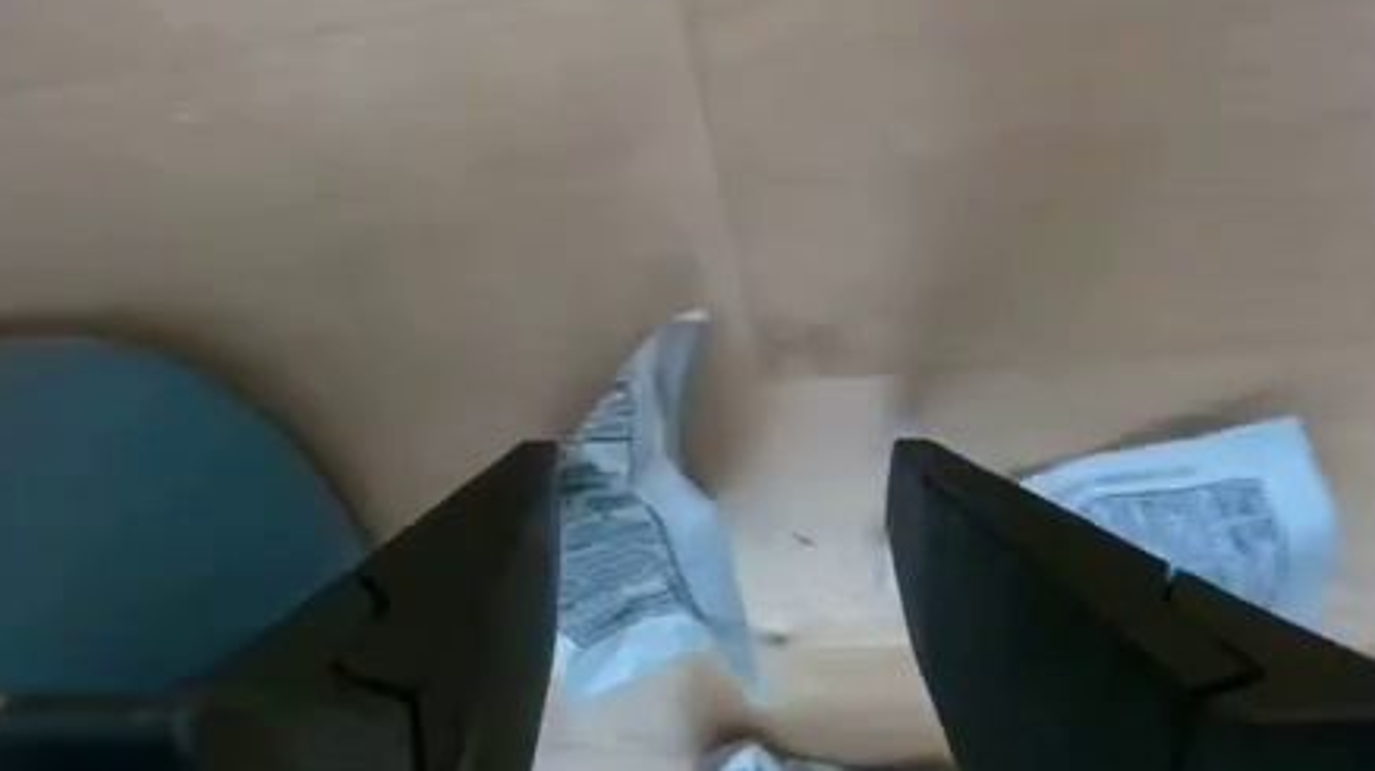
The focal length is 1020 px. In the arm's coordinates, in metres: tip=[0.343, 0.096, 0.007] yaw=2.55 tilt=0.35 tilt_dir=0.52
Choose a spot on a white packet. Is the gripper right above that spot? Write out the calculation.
White packet: at (649, 571)
Going straight down, the gripper lands at: (726, 420)
Offset right in the picture: about -0.006 m
Offset up in the picture: about -0.014 m
Picture right, in the arm's axes = (cos(yaw), sin(yaw)) = (cos(2.55), sin(2.55)) = (-0.830, 0.558)
Picture up, in the arm's axes = (-sin(yaw), cos(yaw)) = (-0.558, -0.830)
Move = offset right * picture right + offset up * picture up = -0.006 * (-0.830, 0.558) + (-0.014) * (-0.558, -0.830) = (0.013, 0.008) m
New position = tip + move = (0.343, 0.096) + (0.013, 0.008) = (0.356, 0.104) m
Length of the move = sqrt(0.013^2 + 0.008^2) = 0.015 m
Lined up (within 0.02 m)? 0.015 < 0.02, so yes
